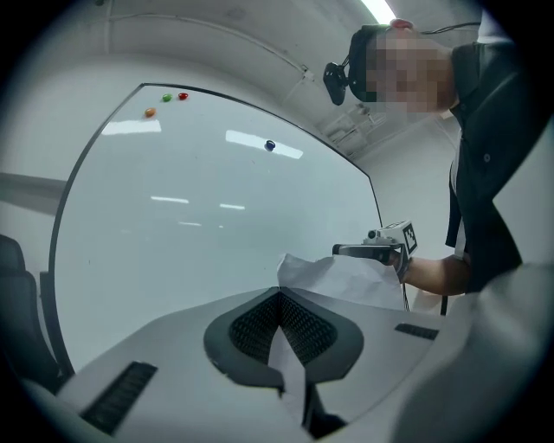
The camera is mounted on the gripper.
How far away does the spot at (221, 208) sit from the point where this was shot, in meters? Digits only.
0.243
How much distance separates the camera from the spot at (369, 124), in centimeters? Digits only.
148.3
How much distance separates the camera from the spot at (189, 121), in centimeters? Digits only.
24.3
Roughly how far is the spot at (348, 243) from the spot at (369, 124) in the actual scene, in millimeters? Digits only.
2227
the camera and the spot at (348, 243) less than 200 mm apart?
nope
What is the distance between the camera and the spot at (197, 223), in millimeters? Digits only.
214
